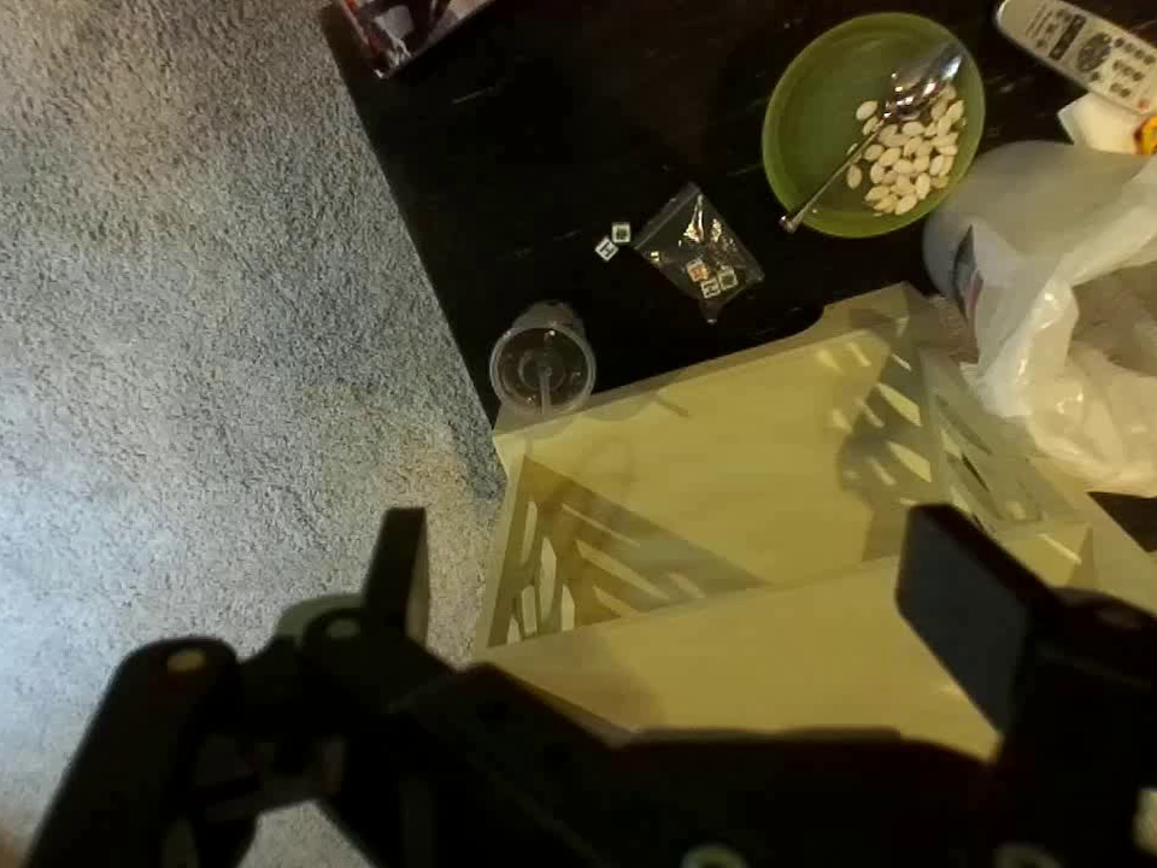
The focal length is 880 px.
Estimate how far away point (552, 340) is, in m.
0.751
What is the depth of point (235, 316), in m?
1.374
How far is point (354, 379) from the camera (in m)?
1.405
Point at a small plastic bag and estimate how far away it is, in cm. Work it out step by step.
Position in the image: (703, 253)
Endpoints: (660, 209), (736, 297)
Span in pixels = √((736 − 660)² + (297 − 209)²) = 116 px
Physical span ≈ 11.4 cm
Distance = focal length × physical span ÷ span in pixels = 880 × 11.4 ÷ 116 = 86.5 cm
